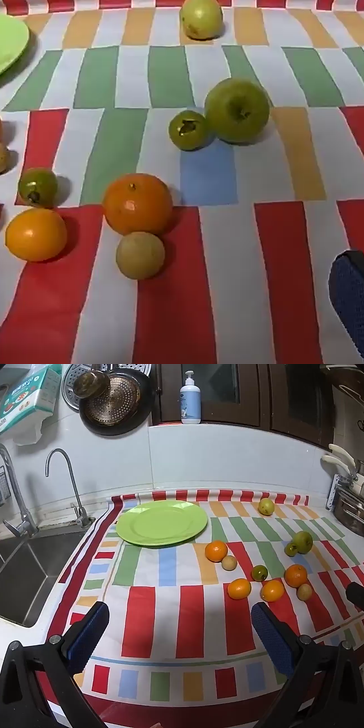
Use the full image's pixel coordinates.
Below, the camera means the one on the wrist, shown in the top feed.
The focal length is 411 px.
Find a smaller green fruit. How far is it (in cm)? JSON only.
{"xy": [188, 130], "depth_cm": 30.0}
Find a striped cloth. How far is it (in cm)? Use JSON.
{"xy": [168, 312], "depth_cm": 21.1}
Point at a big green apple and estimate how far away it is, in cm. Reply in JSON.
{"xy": [238, 110], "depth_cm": 29.8}
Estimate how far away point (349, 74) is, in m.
0.395
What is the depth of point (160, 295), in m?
0.220
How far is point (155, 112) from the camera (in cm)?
35.2
